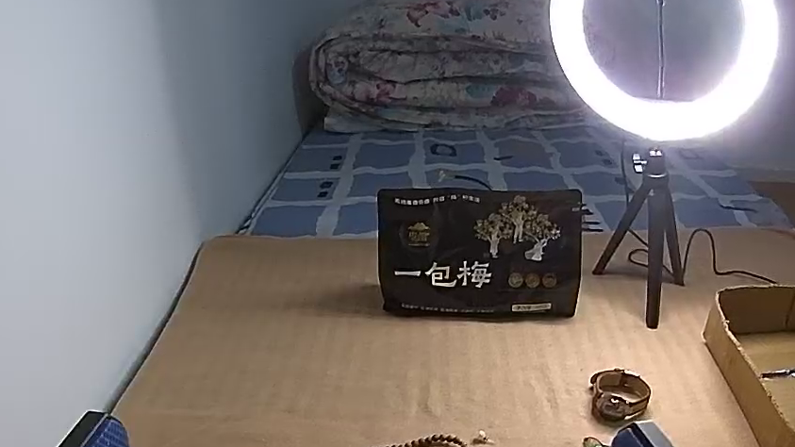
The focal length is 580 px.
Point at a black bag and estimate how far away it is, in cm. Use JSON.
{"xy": [479, 254], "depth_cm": 65.8}
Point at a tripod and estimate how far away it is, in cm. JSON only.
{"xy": [655, 215], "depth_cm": 62.4}
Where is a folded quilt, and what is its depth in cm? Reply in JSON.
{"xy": [438, 61], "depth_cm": 131.7}
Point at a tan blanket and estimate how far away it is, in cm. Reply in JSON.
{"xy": [269, 396], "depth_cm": 57.3}
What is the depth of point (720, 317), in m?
0.525
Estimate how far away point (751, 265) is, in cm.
72.0
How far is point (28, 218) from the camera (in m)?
0.461
